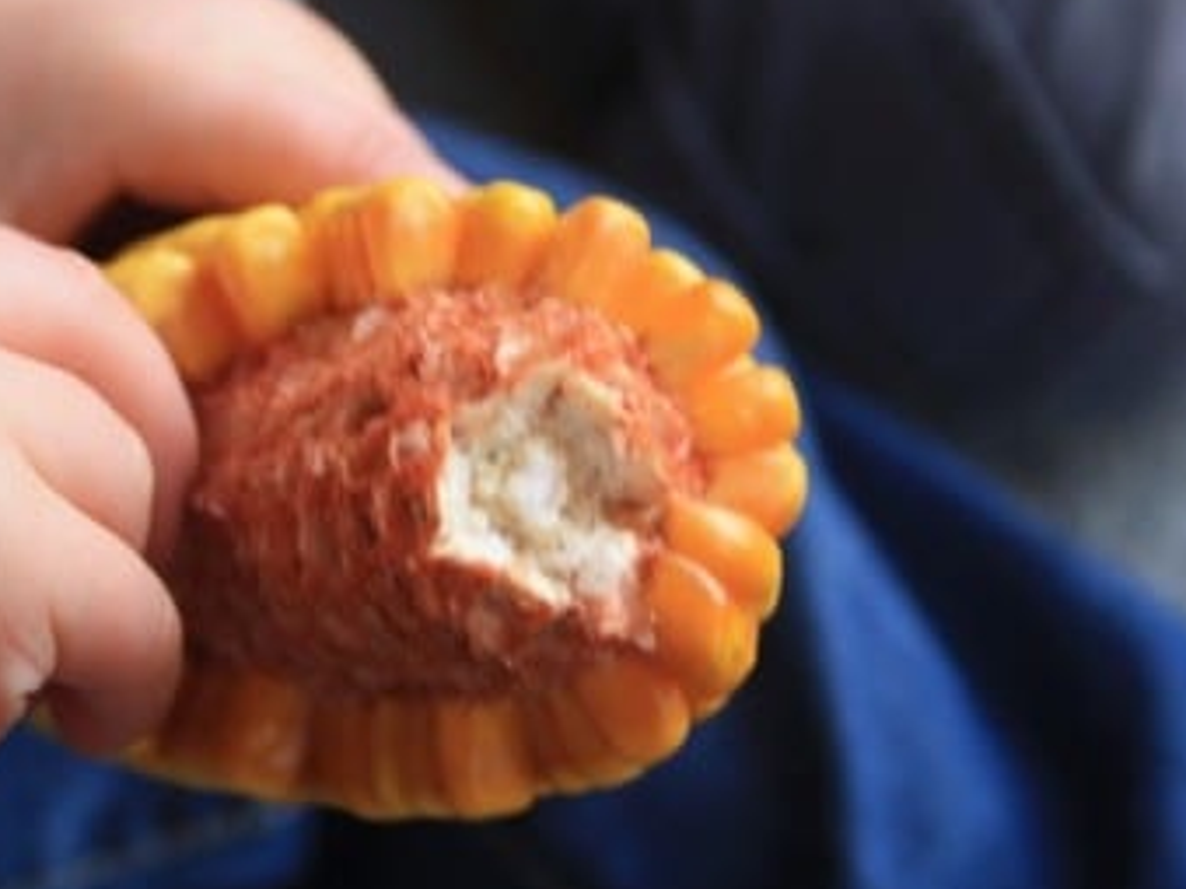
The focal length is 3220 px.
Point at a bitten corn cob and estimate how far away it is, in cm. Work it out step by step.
Pixel: (460, 498)
Edges: (341, 806), (579, 204)
Size in the image = sqrt((579 - 341)^2 + (806 - 204)^2) = 647 px
True size: about 4.8 cm
Depth = focal length * true size / size in the image = 3220 * 4.8 / 647 = 23.9 cm
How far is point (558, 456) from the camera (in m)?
0.226
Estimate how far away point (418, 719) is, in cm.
25.1
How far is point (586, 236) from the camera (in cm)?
24.3
